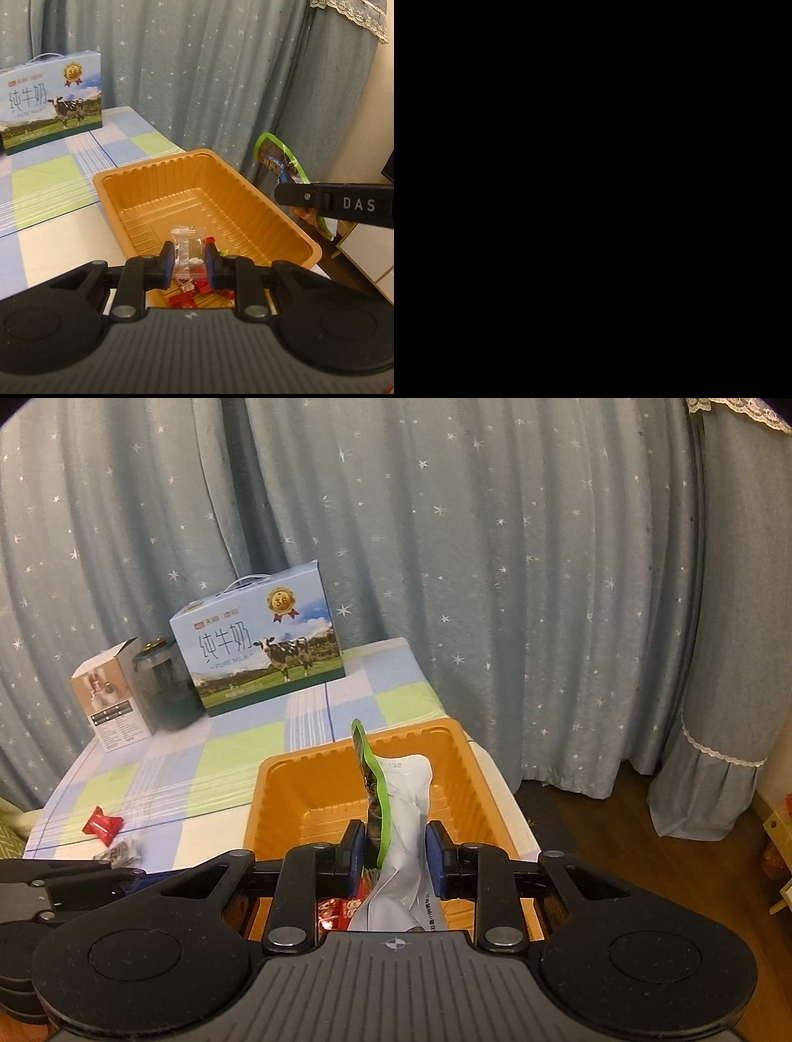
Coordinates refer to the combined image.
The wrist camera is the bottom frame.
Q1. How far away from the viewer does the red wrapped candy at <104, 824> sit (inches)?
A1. 16.0

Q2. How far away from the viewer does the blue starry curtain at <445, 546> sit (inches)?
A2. 28.9

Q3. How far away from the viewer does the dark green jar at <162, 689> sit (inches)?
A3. 22.9

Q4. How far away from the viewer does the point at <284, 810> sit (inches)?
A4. 14.7

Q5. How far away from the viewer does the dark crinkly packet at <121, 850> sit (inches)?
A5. 14.3

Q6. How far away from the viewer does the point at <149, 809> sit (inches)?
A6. 17.7

